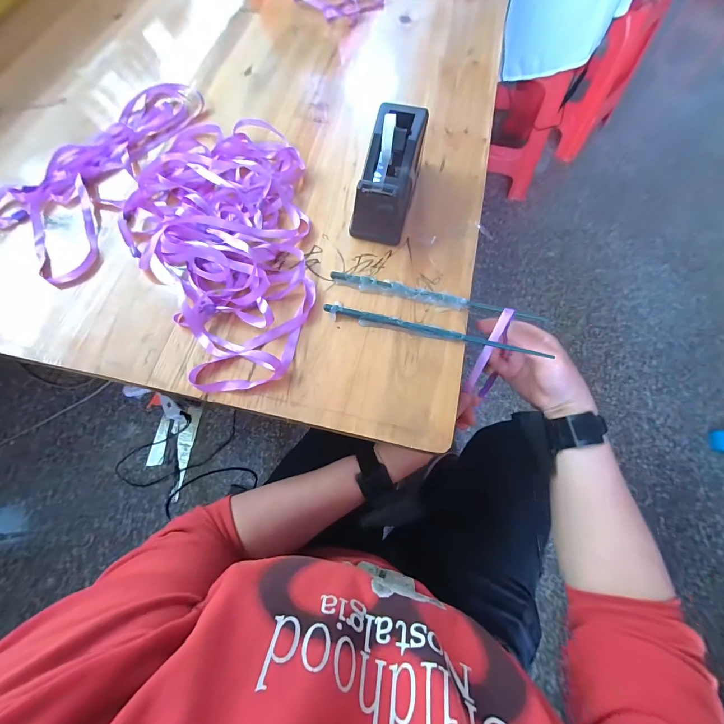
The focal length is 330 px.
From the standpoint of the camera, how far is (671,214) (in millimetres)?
1372

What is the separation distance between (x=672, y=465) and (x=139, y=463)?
5.268 ft

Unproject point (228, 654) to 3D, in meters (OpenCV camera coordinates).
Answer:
(-0.074, 0.164, 0.185)

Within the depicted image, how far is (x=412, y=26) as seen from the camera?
0.567 metres

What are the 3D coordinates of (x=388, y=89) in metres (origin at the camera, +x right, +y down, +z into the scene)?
(0.040, -0.413, 0.501)

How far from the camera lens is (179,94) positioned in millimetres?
491

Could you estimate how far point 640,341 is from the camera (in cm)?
112.9

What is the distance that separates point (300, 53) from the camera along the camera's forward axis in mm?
540

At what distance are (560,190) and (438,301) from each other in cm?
143.3

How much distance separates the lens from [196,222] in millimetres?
362

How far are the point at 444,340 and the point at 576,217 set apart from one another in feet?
4.593

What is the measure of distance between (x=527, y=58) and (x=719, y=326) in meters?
1.109

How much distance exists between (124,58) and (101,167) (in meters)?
0.268

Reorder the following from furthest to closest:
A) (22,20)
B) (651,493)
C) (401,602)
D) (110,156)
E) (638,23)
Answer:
(638,23), (651,493), (22,20), (110,156), (401,602)

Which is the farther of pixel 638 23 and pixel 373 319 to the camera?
pixel 638 23

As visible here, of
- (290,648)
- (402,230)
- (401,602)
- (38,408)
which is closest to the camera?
(290,648)

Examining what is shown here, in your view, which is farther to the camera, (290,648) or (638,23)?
(638,23)

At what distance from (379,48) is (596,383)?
1.085 metres

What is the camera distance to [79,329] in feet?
1.246

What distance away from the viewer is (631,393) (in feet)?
3.532

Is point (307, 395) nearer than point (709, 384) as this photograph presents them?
Yes

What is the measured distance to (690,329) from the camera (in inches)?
46.41

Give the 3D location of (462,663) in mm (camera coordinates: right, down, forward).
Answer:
(69, 208, 229)
